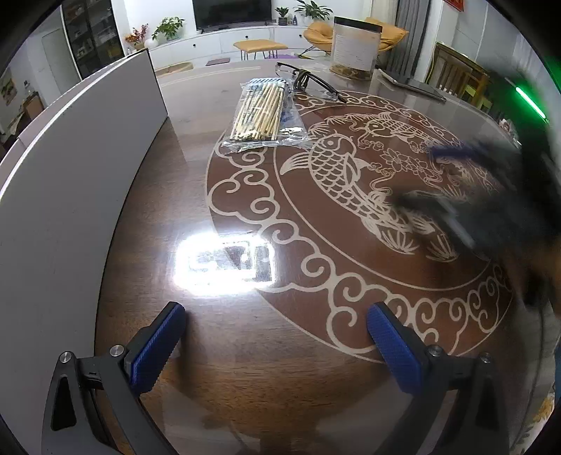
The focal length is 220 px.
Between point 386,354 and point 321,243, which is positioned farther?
point 321,243

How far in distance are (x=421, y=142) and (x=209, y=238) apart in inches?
9.94

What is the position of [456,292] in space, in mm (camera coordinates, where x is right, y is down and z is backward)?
(133, 38, -114)

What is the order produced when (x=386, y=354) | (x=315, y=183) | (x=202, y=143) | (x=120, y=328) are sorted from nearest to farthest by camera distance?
(x=386, y=354) → (x=120, y=328) → (x=315, y=183) → (x=202, y=143)

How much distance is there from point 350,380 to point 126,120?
255 millimetres

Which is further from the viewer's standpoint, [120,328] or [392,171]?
[392,171]

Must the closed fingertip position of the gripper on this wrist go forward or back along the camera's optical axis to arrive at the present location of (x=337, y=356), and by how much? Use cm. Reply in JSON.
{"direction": "back", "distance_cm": 2.9}

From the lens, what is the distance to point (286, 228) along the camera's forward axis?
137 mm

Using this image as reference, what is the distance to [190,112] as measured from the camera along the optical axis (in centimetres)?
21.2

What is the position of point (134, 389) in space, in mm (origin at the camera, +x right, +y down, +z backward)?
(-49, 51, -49)

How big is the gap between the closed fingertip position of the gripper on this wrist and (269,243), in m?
0.034

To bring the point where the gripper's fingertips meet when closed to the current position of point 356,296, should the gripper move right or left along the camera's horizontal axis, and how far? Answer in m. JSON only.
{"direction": "right", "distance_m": 0.048}

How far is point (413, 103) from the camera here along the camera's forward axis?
25.5 cm

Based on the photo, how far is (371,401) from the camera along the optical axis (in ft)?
0.286

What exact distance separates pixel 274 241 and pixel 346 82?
31.4 cm

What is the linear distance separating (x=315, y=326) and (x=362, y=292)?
0.034 m

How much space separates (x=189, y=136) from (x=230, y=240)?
13.3cm

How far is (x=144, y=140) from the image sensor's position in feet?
0.564

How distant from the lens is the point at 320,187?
153 millimetres

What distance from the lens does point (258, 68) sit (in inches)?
11.32

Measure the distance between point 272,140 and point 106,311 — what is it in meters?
0.189

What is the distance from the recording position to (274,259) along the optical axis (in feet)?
0.417

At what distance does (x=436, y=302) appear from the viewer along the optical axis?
0.367ft

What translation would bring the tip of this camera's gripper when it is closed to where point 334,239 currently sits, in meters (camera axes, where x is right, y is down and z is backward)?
(0.038, -0.036, -0.003)

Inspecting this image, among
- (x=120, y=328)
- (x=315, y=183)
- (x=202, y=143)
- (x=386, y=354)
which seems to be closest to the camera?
(x=386, y=354)

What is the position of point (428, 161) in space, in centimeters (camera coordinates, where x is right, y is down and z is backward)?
(16.6, -8.7, -17.7)
